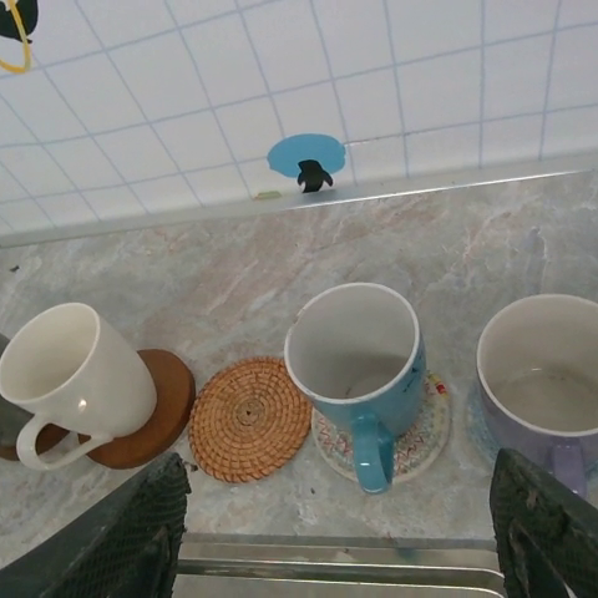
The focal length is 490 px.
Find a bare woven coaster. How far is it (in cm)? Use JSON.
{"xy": [251, 414], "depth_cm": 39.7}
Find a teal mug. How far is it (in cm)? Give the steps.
Position in the image: (355, 355)
Edge pixels: (320, 294), (407, 429)
Size in pixels = √((407 − 320)² + (429 − 294)²) = 161 px
True size ≈ 10.7 cm
Distance = focal length × true size ÷ size in pixels = 490 × 10.7 ÷ 161 = 32.6 cm
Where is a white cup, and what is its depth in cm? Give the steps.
Position in the image: (106, 379)
Edge pixels: (36, 317), (99, 445)
Size in pixels = √((99 − 36)² + (445 − 317)²) = 143 px
True size ≈ 11.0 cm
Distance = focal length × true size ÷ size in pixels = 490 × 11.0 ÷ 143 = 37.7 cm
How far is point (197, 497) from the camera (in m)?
0.371
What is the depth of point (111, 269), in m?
0.563
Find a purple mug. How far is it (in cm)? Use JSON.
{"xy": [561, 361], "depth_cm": 32.6}
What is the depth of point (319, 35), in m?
0.435
